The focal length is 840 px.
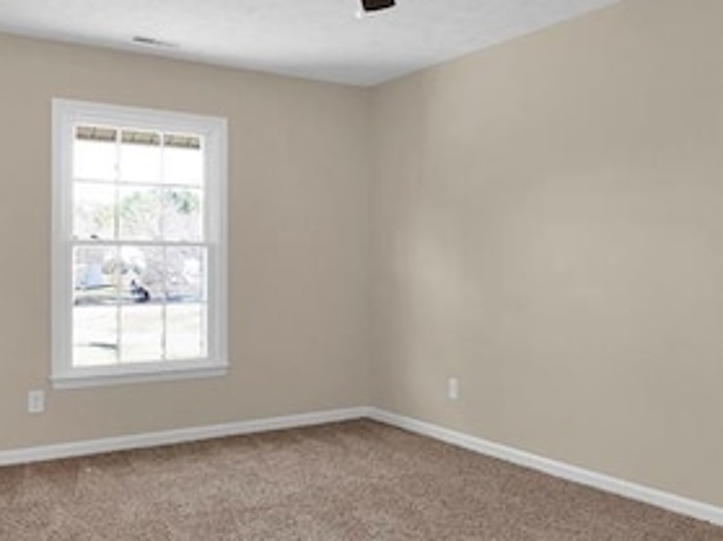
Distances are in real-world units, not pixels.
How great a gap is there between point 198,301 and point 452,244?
1787 mm

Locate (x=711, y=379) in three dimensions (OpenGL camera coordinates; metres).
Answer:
(1.63, -0.51, -3.71)

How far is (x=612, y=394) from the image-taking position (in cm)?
426

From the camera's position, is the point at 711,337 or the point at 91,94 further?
the point at 91,94

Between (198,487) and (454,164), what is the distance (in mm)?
2547

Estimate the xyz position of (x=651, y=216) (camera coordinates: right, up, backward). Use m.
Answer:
(1.46, 0.27, -4.02)

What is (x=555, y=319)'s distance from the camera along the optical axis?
467 centimetres

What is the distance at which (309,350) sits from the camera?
628cm

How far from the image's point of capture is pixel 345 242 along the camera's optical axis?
641 centimetres

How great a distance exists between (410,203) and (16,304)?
8.42ft

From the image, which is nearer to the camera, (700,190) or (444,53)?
(700,190)

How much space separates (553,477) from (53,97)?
12.3 feet

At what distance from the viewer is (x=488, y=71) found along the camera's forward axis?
205 inches

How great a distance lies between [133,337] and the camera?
5.73 m

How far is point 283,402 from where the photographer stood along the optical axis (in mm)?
6175

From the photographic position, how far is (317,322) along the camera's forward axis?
20.7 ft

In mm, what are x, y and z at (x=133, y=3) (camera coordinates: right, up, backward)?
(-1152, 1385, -4553)

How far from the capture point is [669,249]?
12.9 feet

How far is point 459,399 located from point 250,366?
153 centimetres

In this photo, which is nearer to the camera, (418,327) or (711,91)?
(711,91)

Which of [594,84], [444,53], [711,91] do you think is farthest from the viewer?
[444,53]

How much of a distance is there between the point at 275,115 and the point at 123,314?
173 centimetres

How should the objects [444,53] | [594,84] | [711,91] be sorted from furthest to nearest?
1. [444,53]
2. [594,84]
3. [711,91]
